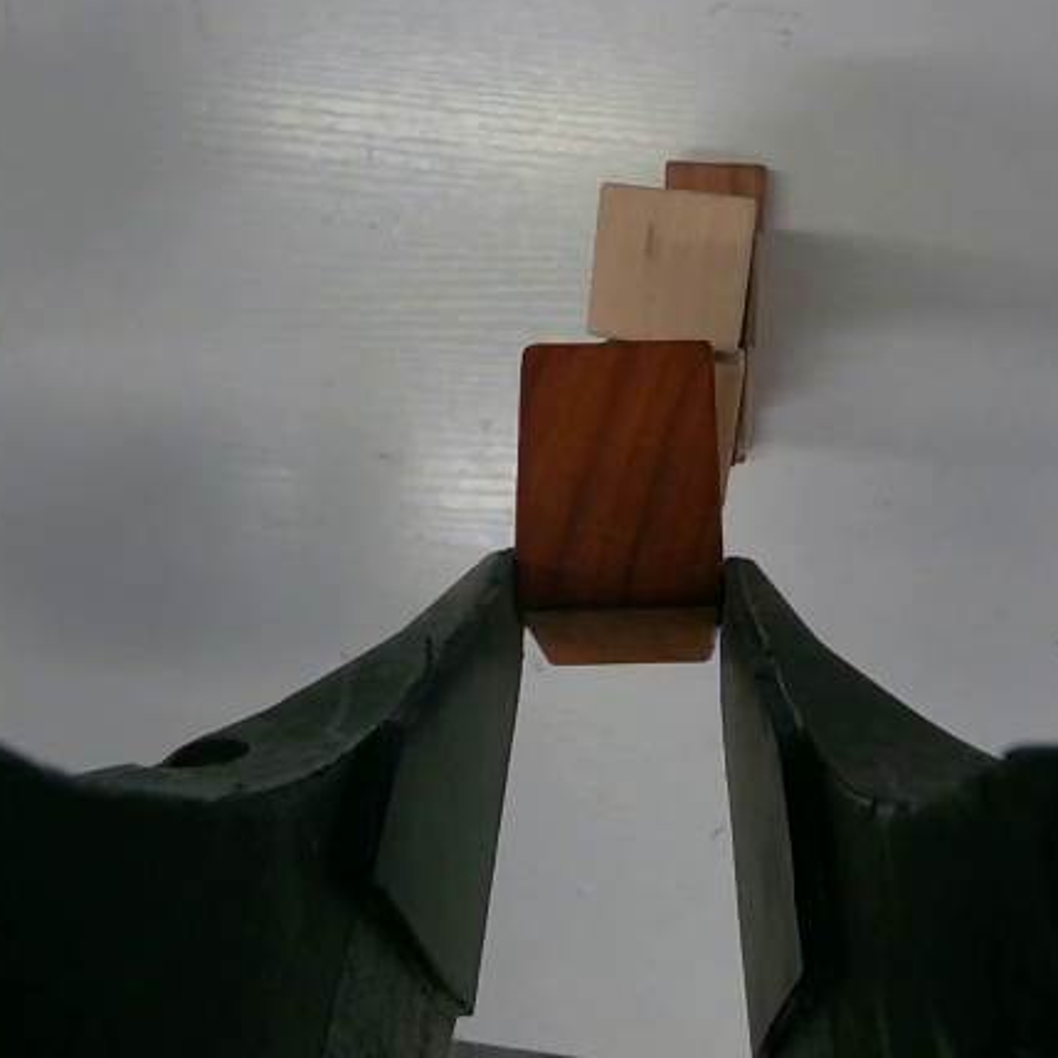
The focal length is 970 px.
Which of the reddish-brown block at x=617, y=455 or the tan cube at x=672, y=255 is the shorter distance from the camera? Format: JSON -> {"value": "reddish-brown block"}
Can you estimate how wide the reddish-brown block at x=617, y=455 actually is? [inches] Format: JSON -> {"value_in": 1.1}
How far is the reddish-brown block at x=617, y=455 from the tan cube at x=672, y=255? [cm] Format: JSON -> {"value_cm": 5.9}
